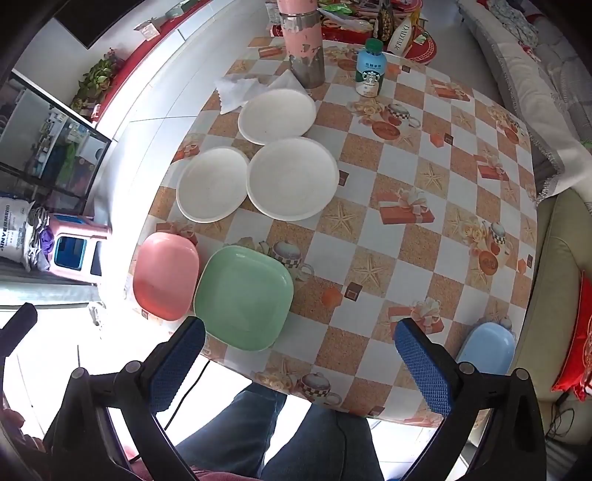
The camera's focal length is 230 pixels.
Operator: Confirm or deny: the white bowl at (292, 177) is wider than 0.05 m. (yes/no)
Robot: Yes.
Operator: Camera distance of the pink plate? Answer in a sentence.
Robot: It's about 0.355 m away.
